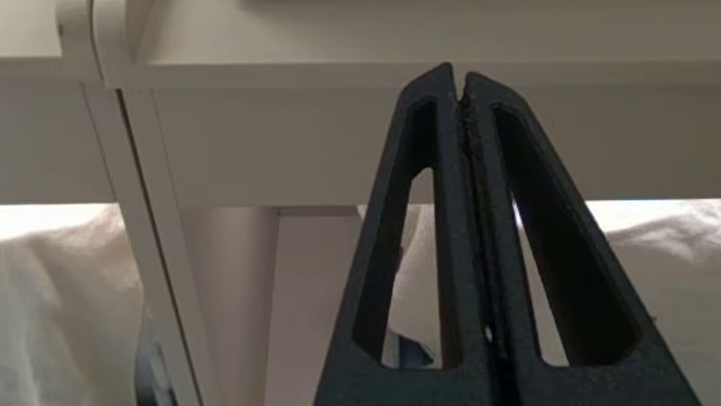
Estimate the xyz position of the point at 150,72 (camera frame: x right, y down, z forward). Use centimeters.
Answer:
(-9.4, -5.9, 40.1)

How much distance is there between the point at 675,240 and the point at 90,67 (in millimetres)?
453

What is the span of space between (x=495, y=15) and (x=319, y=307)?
534 mm

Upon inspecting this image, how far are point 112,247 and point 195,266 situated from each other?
197 mm

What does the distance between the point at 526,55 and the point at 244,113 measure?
133mm

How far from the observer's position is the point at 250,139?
17.04 inches

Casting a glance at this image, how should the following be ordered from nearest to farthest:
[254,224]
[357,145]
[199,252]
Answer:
[357,145]
[199,252]
[254,224]

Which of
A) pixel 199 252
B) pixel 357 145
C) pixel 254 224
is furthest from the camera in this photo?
pixel 254 224

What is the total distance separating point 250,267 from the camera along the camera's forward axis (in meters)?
0.744

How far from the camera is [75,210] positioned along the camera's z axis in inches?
27.47

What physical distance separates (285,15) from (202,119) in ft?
0.206

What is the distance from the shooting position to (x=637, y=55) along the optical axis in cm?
40.1

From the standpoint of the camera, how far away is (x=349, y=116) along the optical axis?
0.421 meters

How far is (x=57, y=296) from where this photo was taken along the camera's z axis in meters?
0.704

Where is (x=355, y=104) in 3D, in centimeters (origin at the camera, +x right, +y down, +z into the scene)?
(-0.3, -4.6, 41.5)

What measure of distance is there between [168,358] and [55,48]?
252mm

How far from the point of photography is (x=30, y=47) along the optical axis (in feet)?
1.318

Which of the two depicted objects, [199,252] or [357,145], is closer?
[357,145]

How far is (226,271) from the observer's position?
2.093ft

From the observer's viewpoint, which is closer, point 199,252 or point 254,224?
point 199,252

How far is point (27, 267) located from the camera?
0.693 meters

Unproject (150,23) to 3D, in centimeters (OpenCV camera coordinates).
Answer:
(-9.8, -8.4, 41.6)
